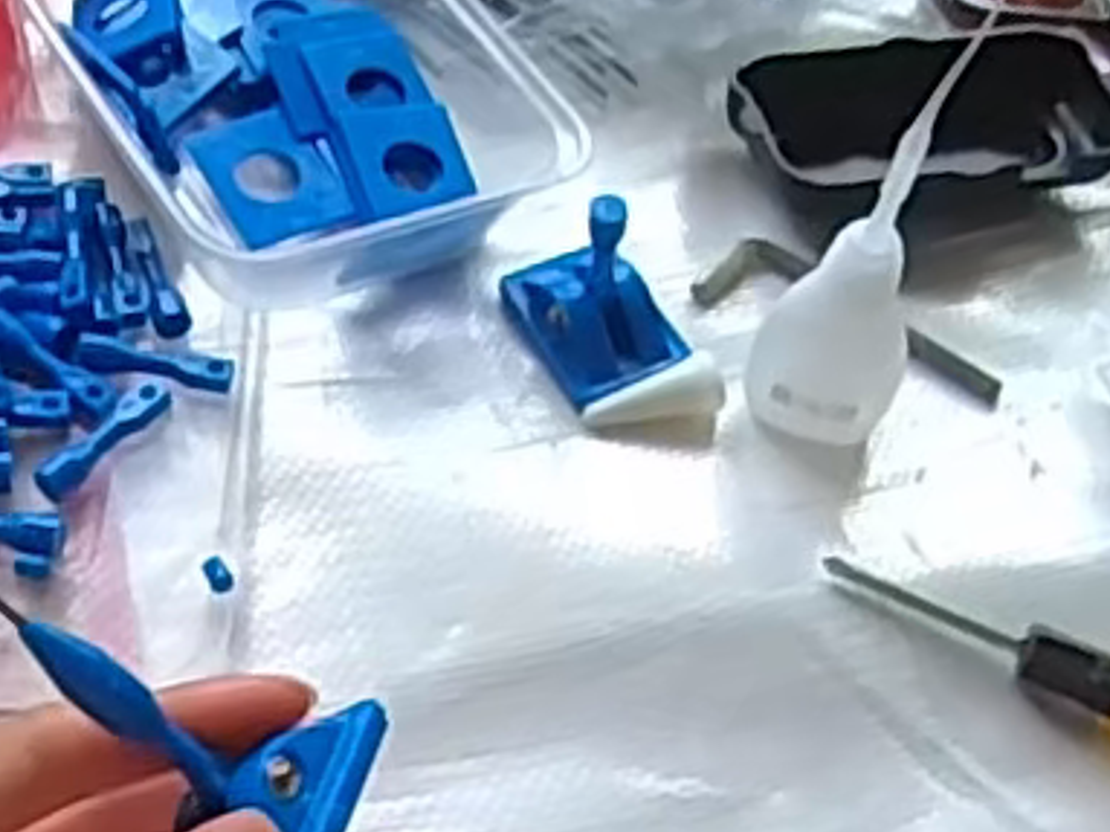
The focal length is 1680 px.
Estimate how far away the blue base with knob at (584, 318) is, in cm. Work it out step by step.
Endpoints: (594, 198), (683, 363)
Real span ≈ 4.6 cm
Span in the image = √((683 − 594)² + (363 − 198)²) = 187 px
Depth = focal length × real span / span in the image = 1680 × 4.6 / 187 = 41.3 cm
